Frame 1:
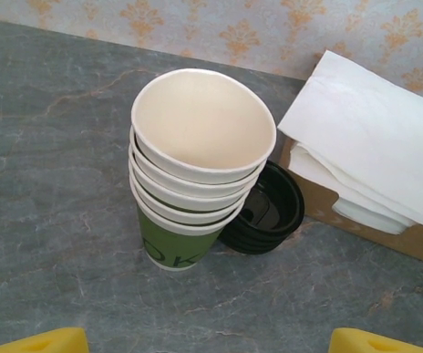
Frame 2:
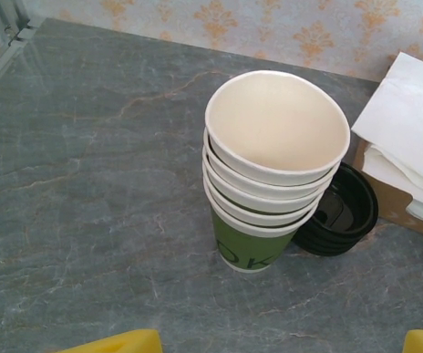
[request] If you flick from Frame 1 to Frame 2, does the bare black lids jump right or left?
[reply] right
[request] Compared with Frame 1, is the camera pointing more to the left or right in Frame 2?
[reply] left
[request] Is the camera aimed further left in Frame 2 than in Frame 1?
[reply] yes
